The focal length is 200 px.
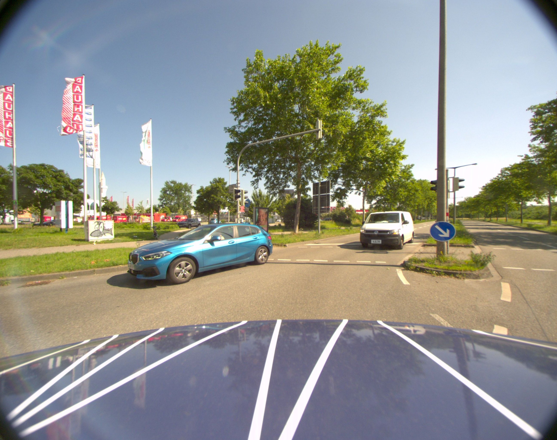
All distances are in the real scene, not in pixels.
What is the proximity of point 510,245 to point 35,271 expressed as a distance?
21.0 metres

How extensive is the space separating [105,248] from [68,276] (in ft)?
20.3

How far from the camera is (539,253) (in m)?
8.98

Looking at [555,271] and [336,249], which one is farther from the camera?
[336,249]

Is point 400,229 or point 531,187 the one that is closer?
point 400,229

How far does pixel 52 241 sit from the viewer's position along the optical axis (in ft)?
37.2

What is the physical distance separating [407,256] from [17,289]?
1237cm

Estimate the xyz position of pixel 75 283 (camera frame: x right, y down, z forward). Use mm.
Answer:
(-5614, 1678, 5385)

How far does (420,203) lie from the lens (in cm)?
5602

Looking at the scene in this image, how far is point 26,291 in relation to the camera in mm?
4770

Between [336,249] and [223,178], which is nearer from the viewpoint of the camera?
[336,249]

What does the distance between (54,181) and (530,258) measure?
42519 millimetres

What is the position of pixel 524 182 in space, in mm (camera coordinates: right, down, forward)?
(33287, -5358, 26631)

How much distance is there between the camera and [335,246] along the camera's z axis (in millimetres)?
11797

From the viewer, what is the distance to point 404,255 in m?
8.67

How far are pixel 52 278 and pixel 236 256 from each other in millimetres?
4906

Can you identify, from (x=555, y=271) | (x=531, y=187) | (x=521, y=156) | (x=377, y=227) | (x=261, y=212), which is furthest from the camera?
(x=521, y=156)

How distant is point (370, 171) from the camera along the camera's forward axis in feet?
77.6

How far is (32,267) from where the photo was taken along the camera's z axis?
5.92 meters

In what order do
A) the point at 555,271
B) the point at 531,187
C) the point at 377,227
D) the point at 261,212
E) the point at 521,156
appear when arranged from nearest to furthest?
the point at 555,271 → the point at 377,227 → the point at 261,212 → the point at 531,187 → the point at 521,156

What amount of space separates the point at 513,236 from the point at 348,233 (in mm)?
13136

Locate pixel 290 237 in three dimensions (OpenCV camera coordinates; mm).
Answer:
(800, 1138, 14590)

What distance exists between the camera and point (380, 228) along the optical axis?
1006 cm
